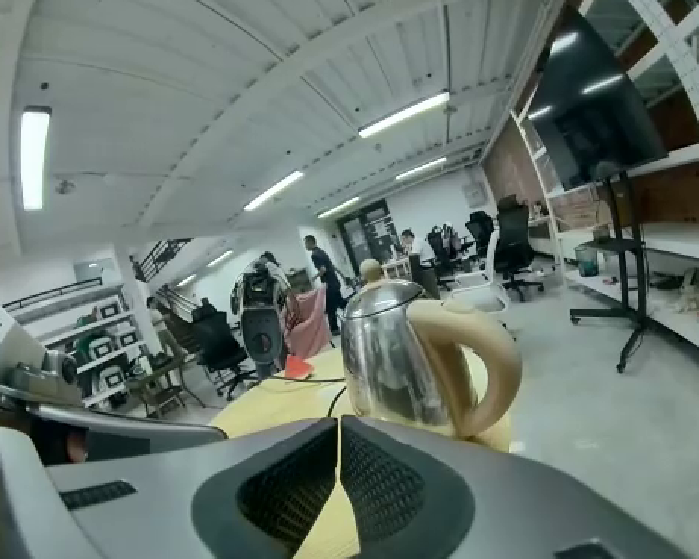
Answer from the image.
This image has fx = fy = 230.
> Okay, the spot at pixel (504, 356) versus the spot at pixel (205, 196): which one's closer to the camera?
spot at pixel (504, 356)
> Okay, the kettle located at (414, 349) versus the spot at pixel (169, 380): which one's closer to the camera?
kettle located at (414, 349)
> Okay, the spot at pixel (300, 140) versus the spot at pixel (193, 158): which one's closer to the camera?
spot at pixel (193, 158)
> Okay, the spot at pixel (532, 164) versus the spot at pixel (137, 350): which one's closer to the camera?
spot at pixel (137, 350)
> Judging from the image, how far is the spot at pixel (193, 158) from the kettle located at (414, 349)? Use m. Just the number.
3.18
